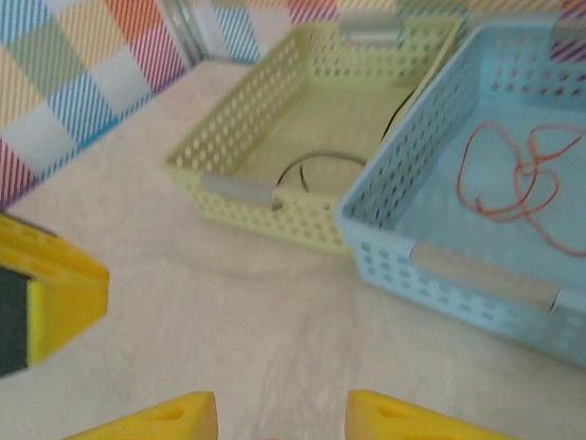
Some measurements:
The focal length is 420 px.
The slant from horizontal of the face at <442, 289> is 85 degrees.
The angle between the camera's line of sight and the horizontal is 43 degrees.
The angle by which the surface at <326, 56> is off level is 85 degrees.
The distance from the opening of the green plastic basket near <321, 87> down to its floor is 0.079 m.
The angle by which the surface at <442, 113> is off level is 88 degrees.
